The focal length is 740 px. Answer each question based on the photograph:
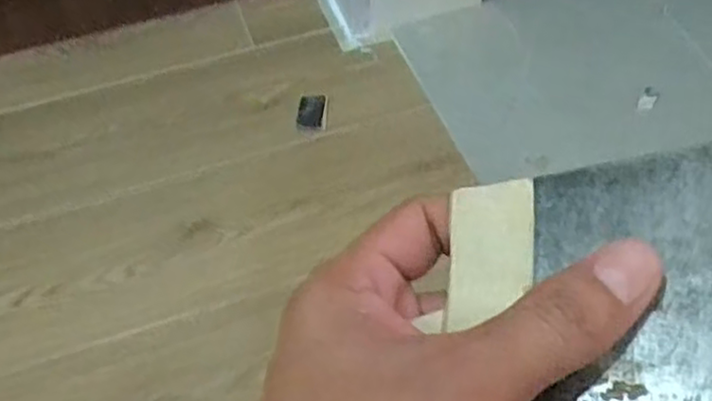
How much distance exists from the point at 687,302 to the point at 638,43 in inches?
39.68

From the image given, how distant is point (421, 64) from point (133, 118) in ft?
1.36

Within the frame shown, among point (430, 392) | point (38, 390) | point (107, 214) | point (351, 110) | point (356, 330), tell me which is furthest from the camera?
point (351, 110)

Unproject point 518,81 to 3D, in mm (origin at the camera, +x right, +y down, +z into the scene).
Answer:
(236, -172, 1081)

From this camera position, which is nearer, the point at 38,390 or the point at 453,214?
the point at 453,214

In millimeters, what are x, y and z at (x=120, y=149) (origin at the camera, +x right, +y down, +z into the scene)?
(-314, -68, 992)

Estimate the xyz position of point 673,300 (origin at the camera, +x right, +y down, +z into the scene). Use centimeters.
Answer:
(8.1, 2.5, 19.0)

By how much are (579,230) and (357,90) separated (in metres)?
0.86

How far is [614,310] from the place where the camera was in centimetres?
18.1

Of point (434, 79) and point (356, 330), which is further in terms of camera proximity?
point (434, 79)

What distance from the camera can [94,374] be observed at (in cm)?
79.4

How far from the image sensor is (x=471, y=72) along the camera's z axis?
1087 millimetres

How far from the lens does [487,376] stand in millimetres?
168

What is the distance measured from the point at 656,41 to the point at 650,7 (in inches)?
2.76

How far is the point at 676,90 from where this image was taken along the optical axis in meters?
1.03

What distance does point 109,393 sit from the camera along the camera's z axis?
30.58 inches

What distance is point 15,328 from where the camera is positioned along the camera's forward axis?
0.83 meters

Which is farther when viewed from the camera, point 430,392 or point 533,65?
point 533,65

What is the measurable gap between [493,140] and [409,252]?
810 millimetres

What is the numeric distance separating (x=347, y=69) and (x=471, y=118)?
0.637ft

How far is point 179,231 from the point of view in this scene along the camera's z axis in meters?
0.90

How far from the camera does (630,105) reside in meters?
1.04

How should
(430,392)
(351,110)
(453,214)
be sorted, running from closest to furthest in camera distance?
(430,392) < (453,214) < (351,110)
